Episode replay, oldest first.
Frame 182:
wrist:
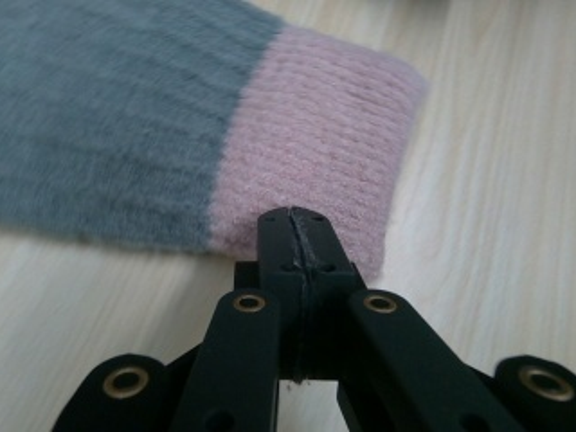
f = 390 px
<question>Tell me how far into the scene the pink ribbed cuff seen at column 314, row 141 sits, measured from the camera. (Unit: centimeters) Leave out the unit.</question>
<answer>13.7</answer>
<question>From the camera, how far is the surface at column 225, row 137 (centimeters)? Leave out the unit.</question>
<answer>13.0</answer>
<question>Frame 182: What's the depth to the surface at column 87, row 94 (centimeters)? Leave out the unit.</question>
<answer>12.3</answer>
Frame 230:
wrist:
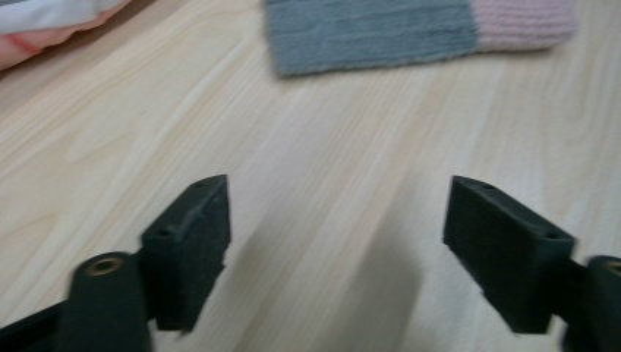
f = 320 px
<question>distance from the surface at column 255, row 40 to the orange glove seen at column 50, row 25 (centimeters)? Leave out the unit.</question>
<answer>8.7</answer>
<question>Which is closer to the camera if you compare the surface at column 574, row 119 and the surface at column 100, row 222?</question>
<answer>surface at column 100, row 222</answer>
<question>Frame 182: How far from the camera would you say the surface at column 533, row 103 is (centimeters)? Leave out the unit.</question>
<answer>17.2</answer>
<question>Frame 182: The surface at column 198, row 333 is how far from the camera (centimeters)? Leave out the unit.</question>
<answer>10.8</answer>
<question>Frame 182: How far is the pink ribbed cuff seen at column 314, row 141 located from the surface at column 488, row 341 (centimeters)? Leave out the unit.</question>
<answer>8.6</answer>
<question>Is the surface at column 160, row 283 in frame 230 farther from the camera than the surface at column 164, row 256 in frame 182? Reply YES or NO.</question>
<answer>NO</answer>
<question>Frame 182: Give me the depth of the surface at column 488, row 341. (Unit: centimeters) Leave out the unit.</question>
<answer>13.0</answer>
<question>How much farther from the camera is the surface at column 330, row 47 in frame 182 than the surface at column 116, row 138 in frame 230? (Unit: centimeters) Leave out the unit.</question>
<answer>2.2</answer>
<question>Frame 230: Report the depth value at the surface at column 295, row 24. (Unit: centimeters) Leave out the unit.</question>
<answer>15.4</answer>
